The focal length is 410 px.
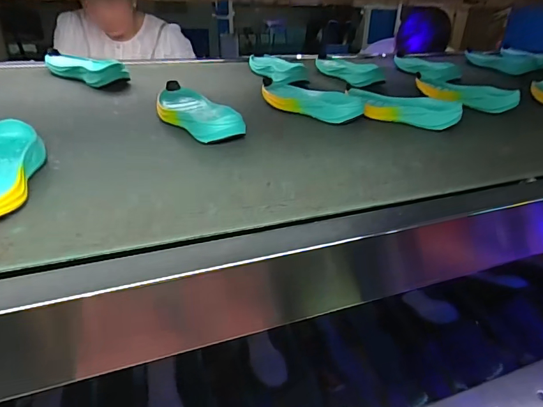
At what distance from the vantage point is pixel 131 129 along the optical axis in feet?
2.14

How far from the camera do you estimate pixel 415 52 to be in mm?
1392

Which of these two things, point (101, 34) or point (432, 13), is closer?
point (432, 13)

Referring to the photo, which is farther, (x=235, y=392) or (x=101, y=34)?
(x=101, y=34)

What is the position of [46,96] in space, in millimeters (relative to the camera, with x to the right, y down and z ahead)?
(-390, -185, 773)

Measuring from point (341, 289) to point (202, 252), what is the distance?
1.669 feet

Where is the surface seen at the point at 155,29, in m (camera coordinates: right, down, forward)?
(-0.402, -0.610, 1.531)

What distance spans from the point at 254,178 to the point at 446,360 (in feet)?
1.98

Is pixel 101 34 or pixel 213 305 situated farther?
pixel 101 34

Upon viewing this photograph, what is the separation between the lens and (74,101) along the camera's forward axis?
2.489ft

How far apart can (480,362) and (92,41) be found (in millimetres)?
1523

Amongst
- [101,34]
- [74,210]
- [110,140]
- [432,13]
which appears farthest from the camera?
[101,34]

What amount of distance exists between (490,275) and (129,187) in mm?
902

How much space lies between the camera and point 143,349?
2.408 feet

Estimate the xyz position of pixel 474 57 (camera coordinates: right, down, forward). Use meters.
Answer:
(0.597, -0.427, 1.193)

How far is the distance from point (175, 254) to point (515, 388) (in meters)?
0.74

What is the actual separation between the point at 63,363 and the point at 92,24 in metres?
1.21

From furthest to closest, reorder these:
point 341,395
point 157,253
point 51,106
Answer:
point 341,395 → point 51,106 → point 157,253

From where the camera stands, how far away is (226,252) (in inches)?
15.34

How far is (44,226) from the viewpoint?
427mm

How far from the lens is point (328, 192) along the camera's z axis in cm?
49.4

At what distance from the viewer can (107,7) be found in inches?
56.54

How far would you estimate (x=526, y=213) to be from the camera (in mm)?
859
